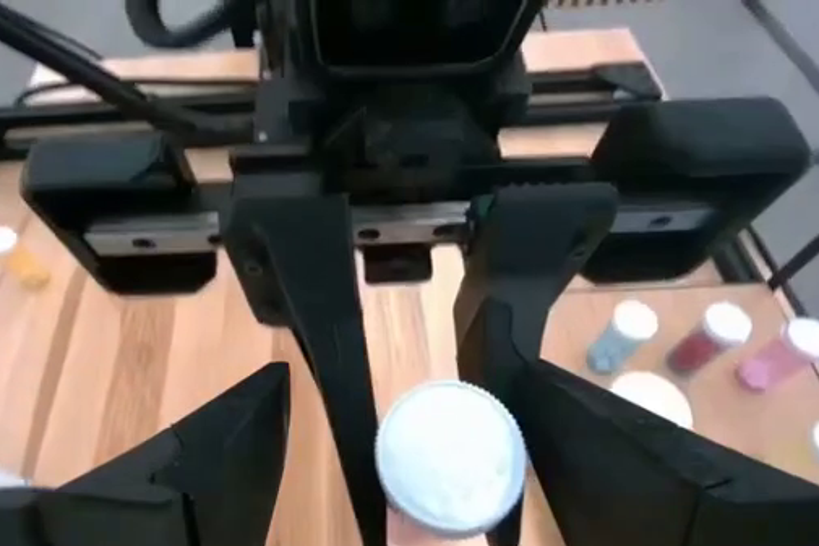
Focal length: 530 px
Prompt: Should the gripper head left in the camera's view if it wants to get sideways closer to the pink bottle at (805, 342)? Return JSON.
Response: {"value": "no"}

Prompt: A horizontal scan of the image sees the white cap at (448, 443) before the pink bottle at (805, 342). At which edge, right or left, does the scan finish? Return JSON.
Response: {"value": "right"}

